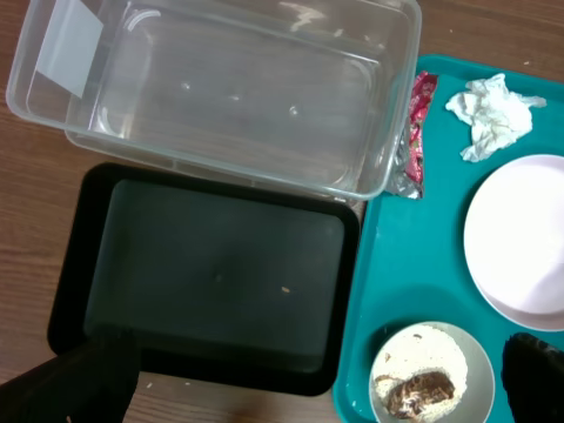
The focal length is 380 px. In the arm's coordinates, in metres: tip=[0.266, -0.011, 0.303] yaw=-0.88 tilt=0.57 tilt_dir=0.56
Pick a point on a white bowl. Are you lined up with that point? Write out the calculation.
White bowl: pixel (482, 391)
Where the gripper would land: (297, 275)
Error right in the picture ≈ 0.184 m
Error up in the picture ≈ -0.112 m
Picture right, in the arm's axes = (cos(yaw), sin(yaw)) = (cos(-0.88), sin(-0.88)) = (0.637, -0.771)
Picture up, in the arm's axes = (-sin(yaw), cos(yaw)) = (0.771, 0.637)
Move = error right × picture right + error up × picture up = 0.184 × (0.637, -0.771) + (-0.112) × (0.771, 0.637) = (0.031, -0.213) m
Target = tip + move = (0.266, -0.011) + (0.031, -0.213) = (0.297, -0.224) m
Length of the move = √(0.031² + (-0.213)²) = 0.215 m
Lined up (within 0.02 m)? 0.215 ≥ 0.02, so no
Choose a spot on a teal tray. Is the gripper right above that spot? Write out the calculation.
Teal tray: pixel (414, 287)
Where the gripper would land: (297, 275)
Error right in the picture ≈ 0.125 m
Error up in the picture ≈ -0.012 m
Picture right, in the arm's axes = (cos(yaw), sin(yaw)) = (cos(-0.88), sin(-0.88)) = (0.637, -0.771)
Picture up, in the arm's axes = (-sin(yaw), cos(yaw)) = (0.771, 0.637)
Move = error right × picture right + error up × picture up = 0.125 × (0.637, -0.771) + (-0.012) × (0.771, 0.637) = (0.070, -0.104) m
Target = tip + move = (0.266, -0.011) + (0.070, -0.104) = (0.336, -0.115) m
Length of the move = √(0.070² + (-0.104)²) = 0.125 m
Lined up (within 0.02 m)? 0.125 ≥ 0.02, so no
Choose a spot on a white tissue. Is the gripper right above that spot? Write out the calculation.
White tissue: pixel (490, 107)
Where the gripper would land: (297, 275)
Error right in the picture ≈ 0.200 m
Error up in the picture ≈ 0.178 m
Picture right, in the arm's axes = (cos(yaw), sin(yaw)) = (cos(-0.88), sin(-0.88)) = (0.637, -0.771)
Picture up, in the arm's axes = (-sin(yaw), cos(yaw)) = (0.771, 0.637)
Move = error right × picture right + error up × picture up = 0.200 × (0.637, -0.771) + 0.178 × (0.771, 0.637) = (0.265, -0.041) m
Target = tip + move = (0.266, -0.011) + (0.265, -0.041) = (0.531, -0.052) m
Length of the move = √(0.265² + (-0.041)²) = 0.268 m
Lined up (within 0.02 m)? 0.268 ≥ 0.02, so no
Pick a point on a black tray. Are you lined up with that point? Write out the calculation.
Black tray: pixel (208, 263)
Where the gripper would land: (297, 275)
Error right in the picture ≈ -0.092 m
Error up in the picture ≈ 0.011 m
Picture right, in the arm's axes = (cos(yaw), sin(yaw)) = (cos(-0.88), sin(-0.88)) = (0.637, -0.771)
Picture up, in the arm's axes = (-sin(yaw), cos(yaw)) = (0.771, 0.637)
Move = error right × picture right + error up × picture up = -0.092 × (0.637, -0.771) + 0.011 × (0.771, 0.637) = (-0.050, 0.078) m
Target = tip + move = (0.266, -0.011) + (-0.050, 0.078) = (0.216, 0.067) m
Length of the move = √((-0.050)² + 0.078²) = 0.093 m
Lined up (within 0.02 m)? 0.093 ≥ 0.02, so no
